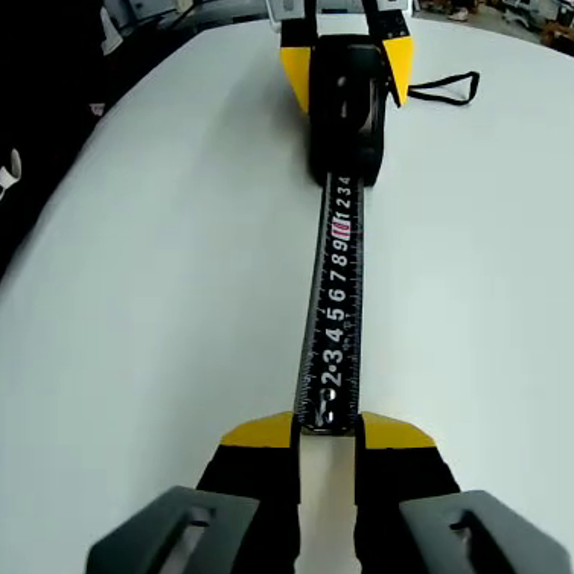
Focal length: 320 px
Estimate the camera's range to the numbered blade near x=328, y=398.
It's roughly 12.0 cm from the lens.
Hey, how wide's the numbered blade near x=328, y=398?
About 2.4 cm, judging by the image.
